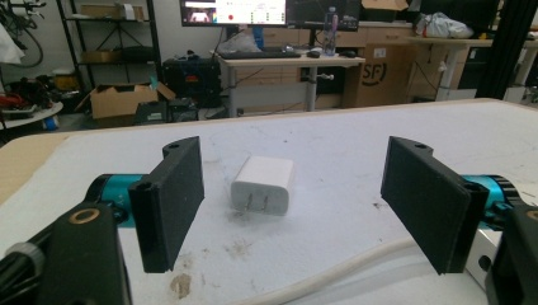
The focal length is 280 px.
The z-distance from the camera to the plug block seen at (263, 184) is 21.5cm.
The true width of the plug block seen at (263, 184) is 4.4cm.
